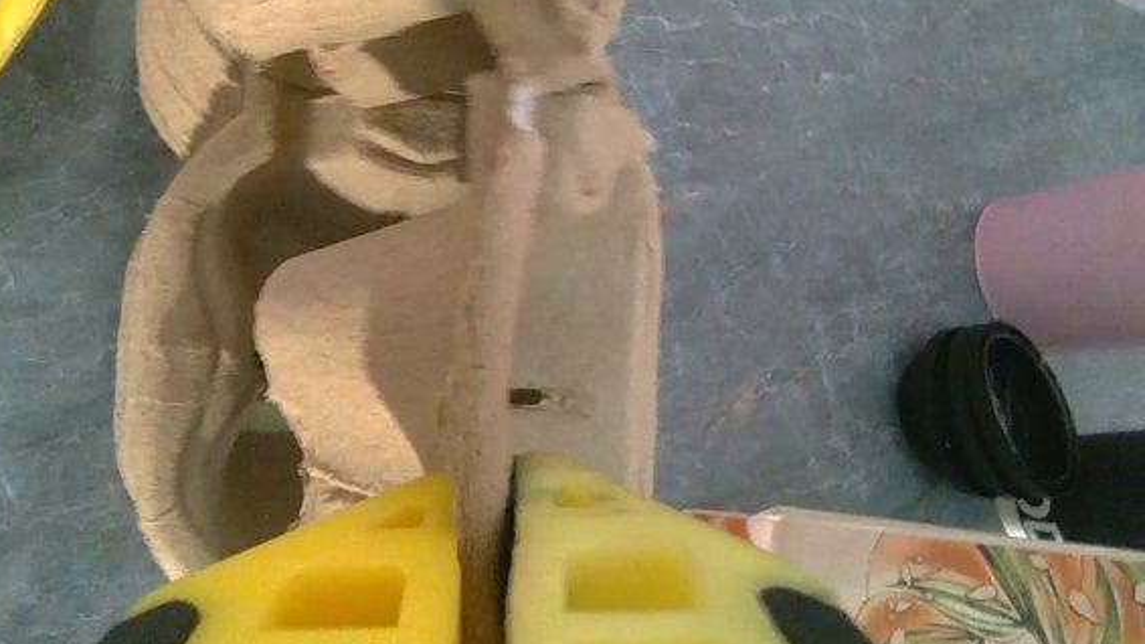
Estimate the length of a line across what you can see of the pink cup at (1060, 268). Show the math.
Physical size ≈ 9.6 cm
Edge pixels: (1060, 187), (1060, 347)
Size in pixels = 347 - 187 = 160 px
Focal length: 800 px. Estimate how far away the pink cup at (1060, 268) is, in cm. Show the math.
Distance = focal length × physical size / size in pixels = 800 × 9.6 / 160 = 48.0 cm
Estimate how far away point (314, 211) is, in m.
0.174
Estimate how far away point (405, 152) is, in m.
0.164
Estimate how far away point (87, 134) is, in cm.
27.9
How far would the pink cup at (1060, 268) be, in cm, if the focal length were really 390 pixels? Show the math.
Distance = focal length × physical size / size in pixels = 390 × 9.6 / 160 = 23.4 cm
